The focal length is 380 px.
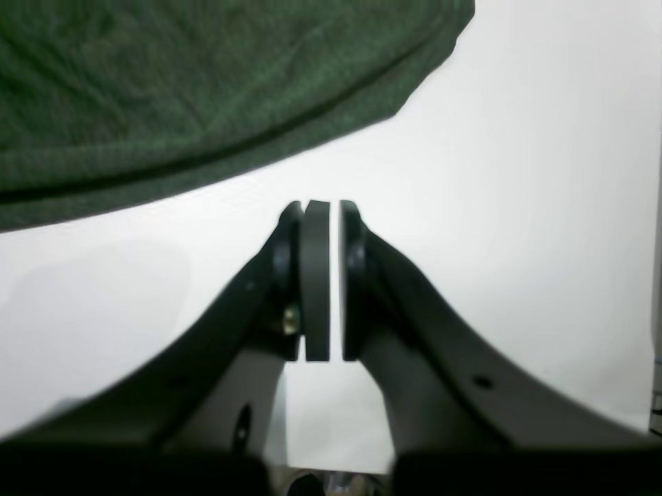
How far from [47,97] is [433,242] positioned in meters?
0.203

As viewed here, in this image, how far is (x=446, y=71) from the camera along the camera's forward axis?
0.251 m

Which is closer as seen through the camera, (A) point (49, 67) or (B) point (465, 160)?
(A) point (49, 67)

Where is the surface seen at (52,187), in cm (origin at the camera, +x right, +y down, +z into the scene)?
(-10.7, -2.4, 15.1)

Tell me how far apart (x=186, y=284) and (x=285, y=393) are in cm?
7.2

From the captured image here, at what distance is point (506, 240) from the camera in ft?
0.877

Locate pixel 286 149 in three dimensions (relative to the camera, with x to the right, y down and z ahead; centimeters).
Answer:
(-2.2, -5.1, 19.5)

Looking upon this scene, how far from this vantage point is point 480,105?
0.264 m

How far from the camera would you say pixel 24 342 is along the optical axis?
0.476ft

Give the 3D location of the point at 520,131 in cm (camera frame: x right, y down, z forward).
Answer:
(14.6, -9.0, 28.2)

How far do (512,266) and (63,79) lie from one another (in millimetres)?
276

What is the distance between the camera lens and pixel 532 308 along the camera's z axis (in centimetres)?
27.4

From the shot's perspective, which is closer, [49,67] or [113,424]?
[113,424]

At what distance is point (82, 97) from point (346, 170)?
0.405ft

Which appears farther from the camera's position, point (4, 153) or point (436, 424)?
point (4, 153)

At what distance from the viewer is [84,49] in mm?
158

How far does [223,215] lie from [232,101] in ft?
0.181

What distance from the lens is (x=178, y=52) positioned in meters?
0.175

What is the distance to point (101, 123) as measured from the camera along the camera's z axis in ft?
0.523

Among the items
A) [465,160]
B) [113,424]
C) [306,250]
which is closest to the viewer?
[113,424]

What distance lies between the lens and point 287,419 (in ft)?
0.620

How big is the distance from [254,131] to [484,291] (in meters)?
0.181

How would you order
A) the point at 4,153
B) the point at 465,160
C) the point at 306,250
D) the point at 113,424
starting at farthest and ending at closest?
the point at 465,160 > the point at 4,153 > the point at 306,250 > the point at 113,424
